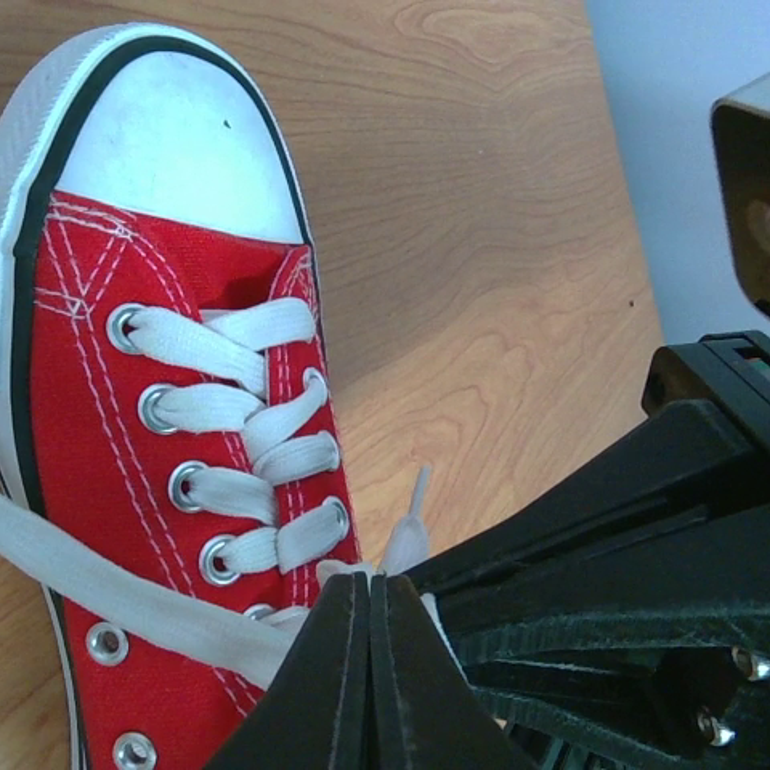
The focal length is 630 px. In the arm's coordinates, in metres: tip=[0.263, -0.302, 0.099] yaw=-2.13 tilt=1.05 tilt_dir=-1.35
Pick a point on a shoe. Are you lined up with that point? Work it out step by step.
Shoe: pixel (141, 348)
Where the gripper would land if lowered vertically: (235, 600)
Offset right in the image ≈ -0.017 m
Offset up in the image ≈ 0.046 m
Image right, in the arm's axes = (cos(yaw), sin(yaw)) = (cos(-2.13), sin(-2.13)) = (-0.531, -0.848)
Image up, in the arm's axes = (-sin(yaw), cos(yaw)) = (0.848, -0.531)
Move = offset right · image right + offset up · image up = -0.017 · (-0.531, -0.848) + 0.046 · (0.848, -0.531) = (0.048, -0.010) m
New position = tip + move = (0.263, -0.302) + (0.048, -0.010) = (0.311, -0.312) m
Distance to move = √(0.048² + (-0.010)²) = 0.049 m
Lined up (within 0.02 m)? 0.049 ≥ 0.02, so no
